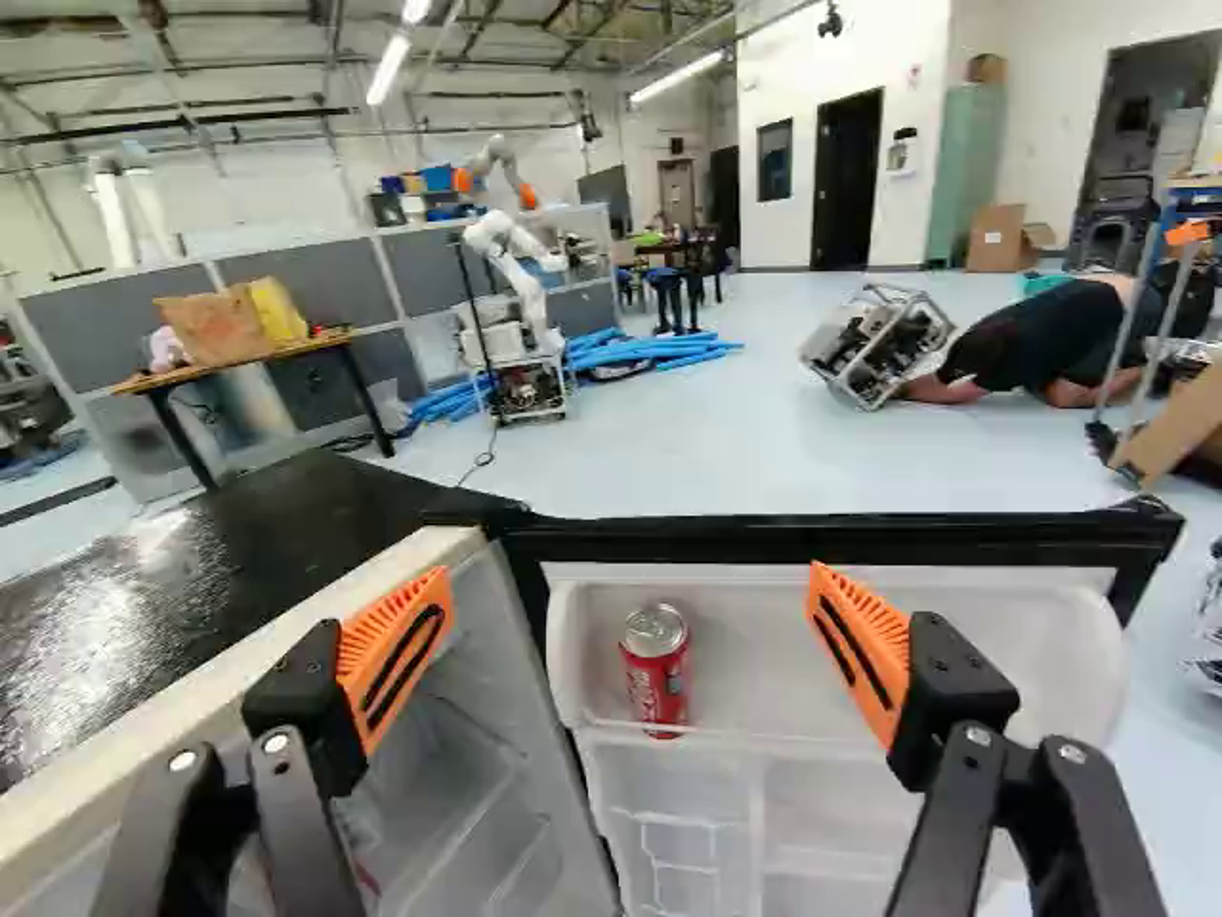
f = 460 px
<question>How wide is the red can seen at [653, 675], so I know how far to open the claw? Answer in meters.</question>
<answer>Close to 0.045 meters.</answer>
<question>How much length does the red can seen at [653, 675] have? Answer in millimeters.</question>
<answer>Probably 98 millimeters.</answer>
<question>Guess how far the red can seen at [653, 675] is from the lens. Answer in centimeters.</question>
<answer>I'd estimate 34.5 centimeters.</answer>
